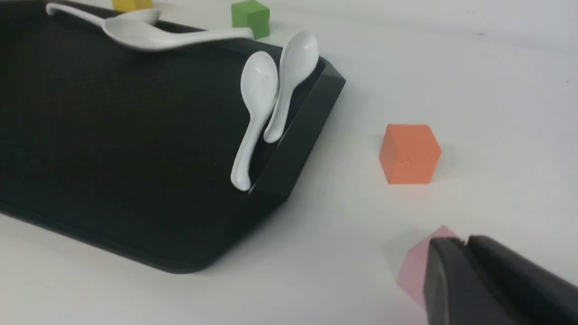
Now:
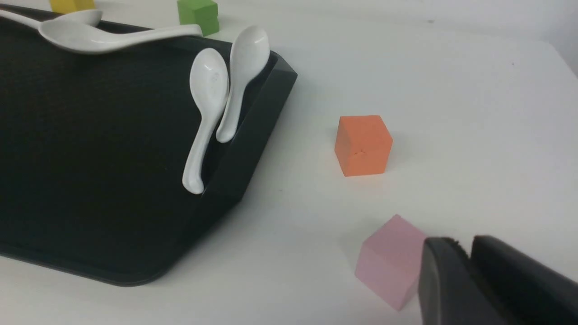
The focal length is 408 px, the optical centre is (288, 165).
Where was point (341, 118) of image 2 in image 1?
[389, 126]
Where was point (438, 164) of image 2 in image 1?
[486, 178]
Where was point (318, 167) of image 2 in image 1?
[362, 173]
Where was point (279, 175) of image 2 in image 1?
[323, 178]
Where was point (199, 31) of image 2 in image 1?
[251, 35]
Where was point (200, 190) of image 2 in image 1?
[247, 187]
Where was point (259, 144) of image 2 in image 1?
[306, 147]
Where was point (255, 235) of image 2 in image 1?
[298, 235]
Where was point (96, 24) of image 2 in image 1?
[154, 23]
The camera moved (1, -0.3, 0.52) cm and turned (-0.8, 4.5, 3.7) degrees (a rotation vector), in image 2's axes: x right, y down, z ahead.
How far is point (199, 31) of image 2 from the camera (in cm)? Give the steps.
Same point in image 1: (251, 35)
Lens distortion: small
Without the rotation = (251, 35) rotated by (0.8, -4.5, -3.7) degrees = (209, 31)
Shift in x = 209 - 199 = 10 px
Pixels from centre = 209 - 288 = -79 px
Depth = (focal length · move right - pixels from centre · move ahead) / shift = (408 · 1 - (-79) · 0.52) / 10 = (408 - (-41.08)) / 10 = 449.08 / 10 = 44.9 cm
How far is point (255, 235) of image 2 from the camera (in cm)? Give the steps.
Same point in image 1: (298, 235)
Lens distortion: small
Without the rotation = (298, 235) rotated by (0.8, -4.5, -3.7) degrees = (270, 229)
Shift in x = 270 - 255 = 15 px
Pixels from centre = 270 - 288 = -18 px
Depth = (focal length · move right - pixels from centre · move ahead) / shift = (408 · 1 - (-18) · 0.52) / 15 = (408 - (-9.36)) / 15 = 417.36 / 15 = 27.8 cm
